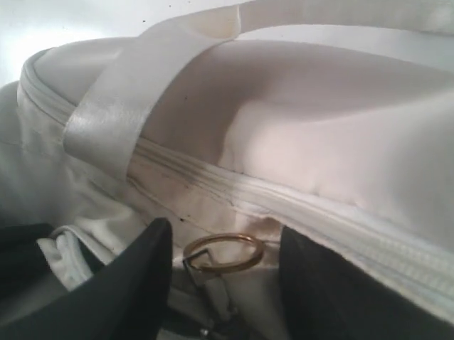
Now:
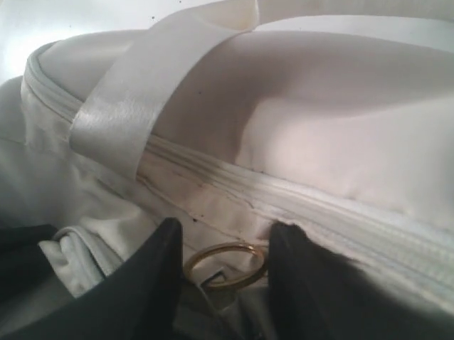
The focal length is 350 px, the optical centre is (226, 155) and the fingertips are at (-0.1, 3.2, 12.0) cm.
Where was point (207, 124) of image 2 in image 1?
[191, 128]
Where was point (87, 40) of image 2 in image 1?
[79, 47]
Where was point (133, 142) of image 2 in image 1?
[123, 145]
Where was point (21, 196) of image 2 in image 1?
[19, 197]
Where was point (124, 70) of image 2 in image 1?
[113, 77]
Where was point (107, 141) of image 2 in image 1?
[98, 144]
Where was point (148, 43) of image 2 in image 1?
[136, 51]
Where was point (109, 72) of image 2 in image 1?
[99, 78]
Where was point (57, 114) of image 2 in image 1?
[52, 118]
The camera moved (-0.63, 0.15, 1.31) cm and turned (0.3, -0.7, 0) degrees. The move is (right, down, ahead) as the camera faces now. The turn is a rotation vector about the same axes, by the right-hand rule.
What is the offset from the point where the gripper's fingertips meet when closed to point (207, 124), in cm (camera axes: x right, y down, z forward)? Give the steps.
Match in image 1: (191, 128)
Lens distortion: small
Corrected for the turn = (191, 128) rotated by (-0.3, 0.7, 0) degrees = (195, 130)
Shift in x = 195 - 207 = -12 px
Pixels from centre = 195 - 226 = -31 px
Depth = (focal length · move right - pixels from centre · move ahead) / shift = (350 · (-0.63) - (-31) · 1.31) / (-12) = (-220.5 - (-40.61)) / (-12) = -179.89 / (-12) = 15.0 cm
Right of the camera = (x - centre x) · depth / focal length = (207 - 226) · 15.0 / 350 = -0.8 cm
Down from the camera = (y - centre y) · depth / focal length = (124 - 155) · 15.0 / 350 = -1.3 cm
Offset = (right, down, depth) - fingertips = (-0.8, -1.3, 15.0) - (-0.1, 3.2, 12.0) = (-0.7, -4.5, 3.0) cm
Is that point where the fingertips would close? no
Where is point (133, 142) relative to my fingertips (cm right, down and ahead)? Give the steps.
Match in image 1: (123, 145)
Lens distortion: small
Corrected for the turn = (123, 145) rotated by (-0.3, 0.7, 0) degrees = (128, 147)
Shift in x = 128 - 133 = -5 px, too small to triangulate
Depth ≈ 14.8 cm
Right of the camera = (x - centre x) · depth / focal length = (133 - 226) · 14.8 / 350 = -3.9 cm
Down from the camera = (y - centre y) · depth / focal length = (142 - 155) · 14.8 / 350 = -0.5 cm
Offset = (right, down, depth) - fingertips = (-3.9, -0.5, 14.8) - (-0.1, 3.2, 12.0) = (-3.8, -3.7, 2.8) cm
Is that point where the fingertips would close? no
